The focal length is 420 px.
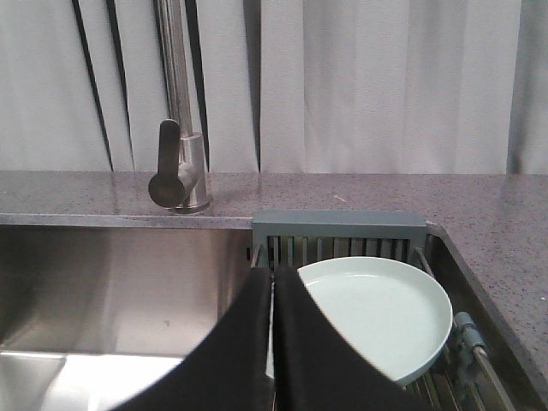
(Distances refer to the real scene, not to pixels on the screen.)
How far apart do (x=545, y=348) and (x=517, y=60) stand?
430 mm

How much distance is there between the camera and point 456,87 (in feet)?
1.955

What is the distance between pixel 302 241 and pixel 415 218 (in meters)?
0.131

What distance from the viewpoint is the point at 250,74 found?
61.7 cm

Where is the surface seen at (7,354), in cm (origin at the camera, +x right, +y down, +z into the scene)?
(-36.4, 22.5, 58.2)

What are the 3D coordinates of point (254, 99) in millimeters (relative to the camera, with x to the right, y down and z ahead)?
(-28, -134, 629)

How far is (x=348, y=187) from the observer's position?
589mm

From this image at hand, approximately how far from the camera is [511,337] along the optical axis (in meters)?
0.293

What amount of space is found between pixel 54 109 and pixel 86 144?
73 mm

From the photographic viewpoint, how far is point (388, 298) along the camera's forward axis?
41.9 cm

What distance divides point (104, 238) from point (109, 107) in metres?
0.239

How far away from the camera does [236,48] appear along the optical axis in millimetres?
600

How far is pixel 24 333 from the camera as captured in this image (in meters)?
0.588

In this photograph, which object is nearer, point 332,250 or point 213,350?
point 213,350

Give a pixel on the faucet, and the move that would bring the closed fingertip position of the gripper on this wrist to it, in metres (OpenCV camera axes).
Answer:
(175, 111), offset (-0.115, -0.121, 0.376)

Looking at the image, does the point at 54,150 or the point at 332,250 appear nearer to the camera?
the point at 332,250

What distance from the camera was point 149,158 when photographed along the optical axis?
69.2 cm

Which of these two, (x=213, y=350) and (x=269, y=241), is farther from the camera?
(x=269, y=241)
